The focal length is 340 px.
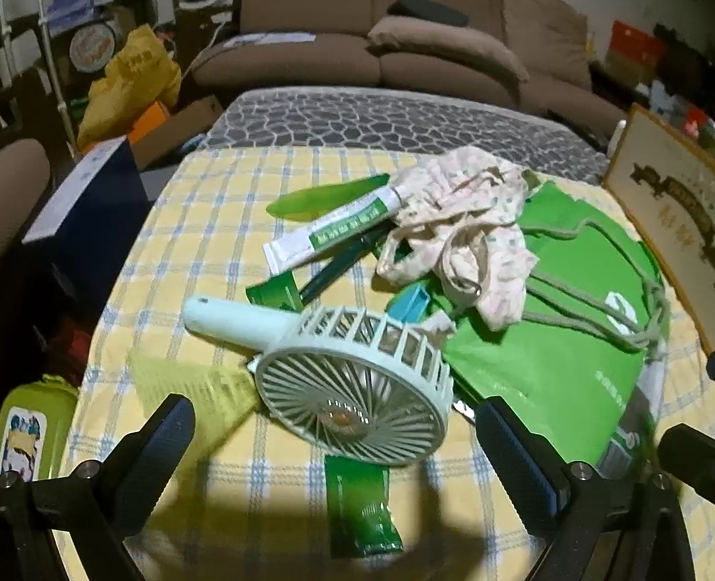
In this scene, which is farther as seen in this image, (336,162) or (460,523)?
(336,162)

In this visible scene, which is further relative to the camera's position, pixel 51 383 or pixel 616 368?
pixel 51 383

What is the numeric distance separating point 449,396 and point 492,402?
20mm

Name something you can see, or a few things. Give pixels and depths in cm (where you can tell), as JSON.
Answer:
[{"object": "yellow checked tablecloth", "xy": [229, 212], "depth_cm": 27.3}, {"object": "brown sofa", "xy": [310, 60], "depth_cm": 85.9}, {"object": "green lunch box", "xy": [27, 436]}, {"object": "floral cloth", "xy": [464, 223], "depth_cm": 21.3}, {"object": "green sachet", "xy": [362, 507], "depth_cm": 13.5}, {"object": "pale green handheld fan", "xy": [354, 381], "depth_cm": 11.3}]

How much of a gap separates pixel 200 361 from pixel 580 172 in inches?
22.52

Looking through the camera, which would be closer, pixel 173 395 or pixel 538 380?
pixel 173 395

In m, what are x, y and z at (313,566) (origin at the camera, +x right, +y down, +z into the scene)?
(-0.018, 0.126, 0.116)

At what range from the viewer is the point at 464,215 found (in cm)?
22.7

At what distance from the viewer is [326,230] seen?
0.239 meters

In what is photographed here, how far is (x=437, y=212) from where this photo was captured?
0.791 feet

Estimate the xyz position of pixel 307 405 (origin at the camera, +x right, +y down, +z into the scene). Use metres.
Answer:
(-0.020, 0.048, 0.133)

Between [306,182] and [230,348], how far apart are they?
188 millimetres

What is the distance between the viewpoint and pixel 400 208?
0.797 ft

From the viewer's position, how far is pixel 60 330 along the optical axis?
42.8cm

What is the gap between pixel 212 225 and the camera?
0.850ft

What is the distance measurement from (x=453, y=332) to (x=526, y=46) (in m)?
1.767

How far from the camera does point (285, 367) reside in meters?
0.122

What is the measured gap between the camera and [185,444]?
0.090m
